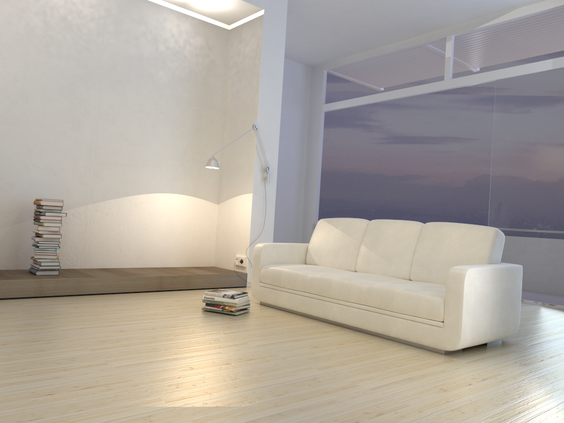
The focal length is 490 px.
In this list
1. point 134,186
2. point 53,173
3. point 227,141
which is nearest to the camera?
point 53,173

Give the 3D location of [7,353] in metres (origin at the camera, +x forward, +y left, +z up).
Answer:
(2.57, 1.44, -0.75)

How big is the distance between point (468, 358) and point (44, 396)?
7.84 feet

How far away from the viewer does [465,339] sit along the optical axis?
9.94 feet

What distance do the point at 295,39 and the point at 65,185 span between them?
13.9ft

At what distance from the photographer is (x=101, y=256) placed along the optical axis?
5.24 meters

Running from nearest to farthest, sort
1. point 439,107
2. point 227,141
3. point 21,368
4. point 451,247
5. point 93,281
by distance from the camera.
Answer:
1. point 21,368
2. point 451,247
3. point 93,281
4. point 227,141
5. point 439,107

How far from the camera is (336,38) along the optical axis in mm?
7341

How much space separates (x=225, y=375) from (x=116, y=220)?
3.35 meters

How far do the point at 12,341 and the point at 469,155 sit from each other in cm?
1059

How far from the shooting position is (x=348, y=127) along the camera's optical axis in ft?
38.8

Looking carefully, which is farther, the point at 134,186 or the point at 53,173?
the point at 134,186

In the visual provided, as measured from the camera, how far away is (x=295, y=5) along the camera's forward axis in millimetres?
6323

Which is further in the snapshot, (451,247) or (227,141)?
(227,141)

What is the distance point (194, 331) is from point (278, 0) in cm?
422

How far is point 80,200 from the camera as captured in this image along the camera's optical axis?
5.08 meters

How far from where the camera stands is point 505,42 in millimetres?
6879

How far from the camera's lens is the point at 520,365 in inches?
117

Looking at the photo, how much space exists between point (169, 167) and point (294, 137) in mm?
3331

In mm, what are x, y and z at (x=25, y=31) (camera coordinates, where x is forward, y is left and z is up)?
(4708, 2471, 1739)

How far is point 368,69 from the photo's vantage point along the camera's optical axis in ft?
27.7

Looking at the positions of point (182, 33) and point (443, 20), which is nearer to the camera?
point (182, 33)

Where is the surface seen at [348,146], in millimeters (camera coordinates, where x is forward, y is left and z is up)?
(11817, -1619, 1579)
